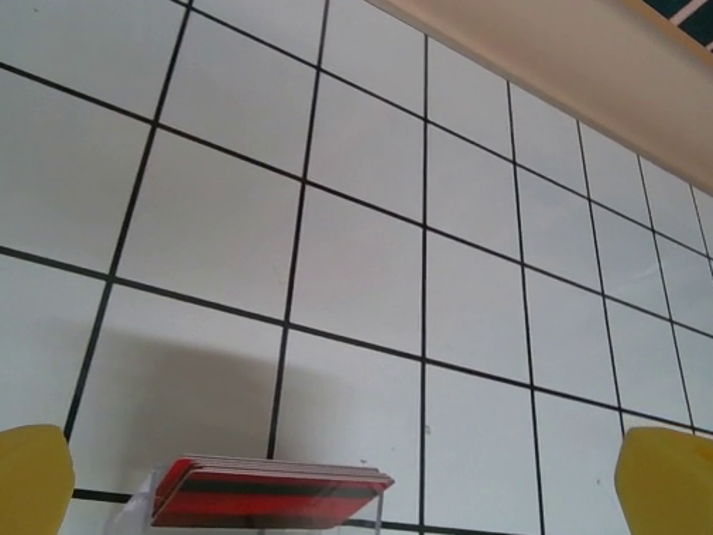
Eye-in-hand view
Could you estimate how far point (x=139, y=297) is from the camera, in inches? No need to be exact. 11 in or so.
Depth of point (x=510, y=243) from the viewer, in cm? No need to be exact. That's 46 cm.
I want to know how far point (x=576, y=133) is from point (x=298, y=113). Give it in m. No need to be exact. Around 0.33 m.
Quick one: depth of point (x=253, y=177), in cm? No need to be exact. I'd say 34 cm.
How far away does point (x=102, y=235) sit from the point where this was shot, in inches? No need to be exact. I'd estimate 11 in.
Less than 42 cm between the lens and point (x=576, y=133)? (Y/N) N
